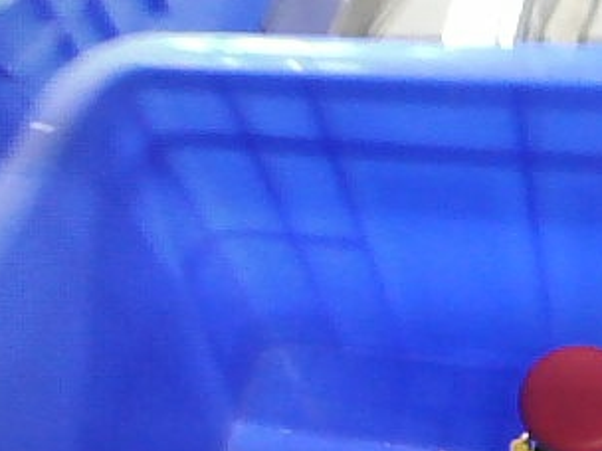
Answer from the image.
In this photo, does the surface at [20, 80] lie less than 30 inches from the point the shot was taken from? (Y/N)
Y
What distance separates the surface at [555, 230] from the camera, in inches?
~12.0 inches
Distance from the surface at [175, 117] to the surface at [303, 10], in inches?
~10.3 inches
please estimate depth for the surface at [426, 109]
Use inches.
~11.1 inches
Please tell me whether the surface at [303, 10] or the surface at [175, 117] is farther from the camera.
the surface at [303, 10]
